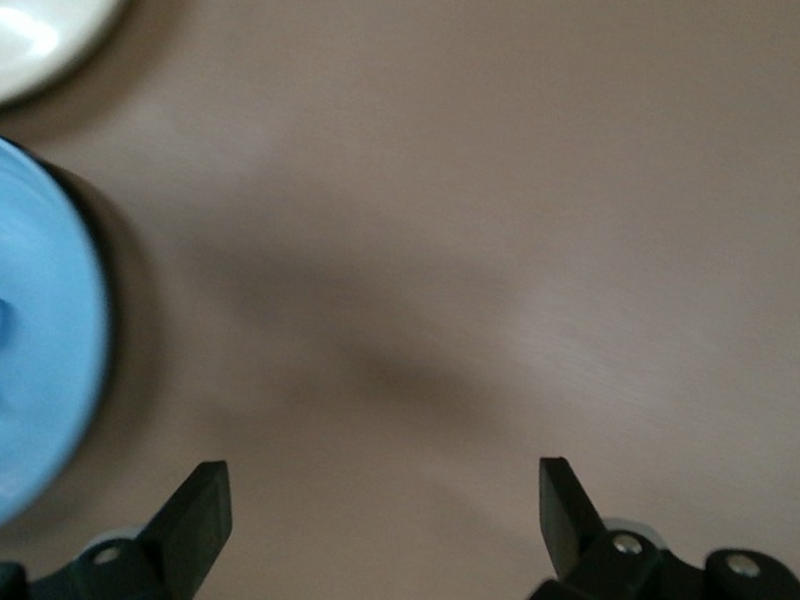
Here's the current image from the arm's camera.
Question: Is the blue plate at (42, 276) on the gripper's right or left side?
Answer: left

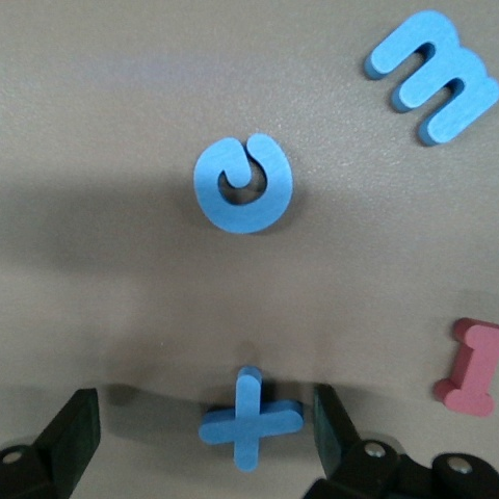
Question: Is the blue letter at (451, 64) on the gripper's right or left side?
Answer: right

